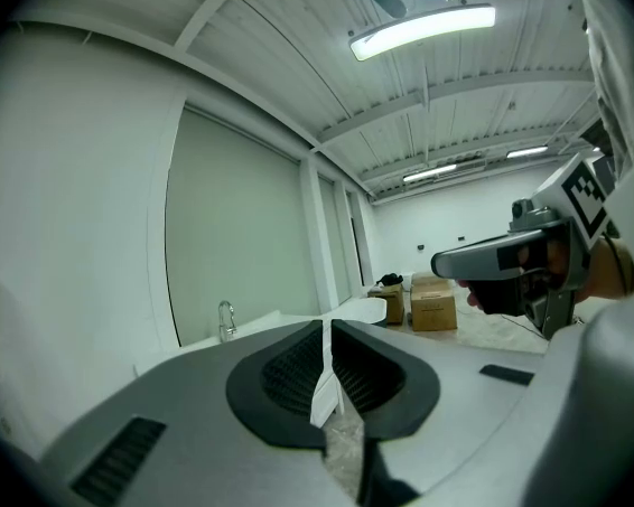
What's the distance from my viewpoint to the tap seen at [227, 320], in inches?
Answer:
44.2 in
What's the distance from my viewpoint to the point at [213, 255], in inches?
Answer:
43.9 in
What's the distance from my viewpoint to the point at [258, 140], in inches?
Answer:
60.4 in
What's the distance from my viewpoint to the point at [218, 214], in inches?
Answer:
46.5 in
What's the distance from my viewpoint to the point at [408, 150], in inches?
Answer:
105.4 in
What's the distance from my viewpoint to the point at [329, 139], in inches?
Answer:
76.7 in
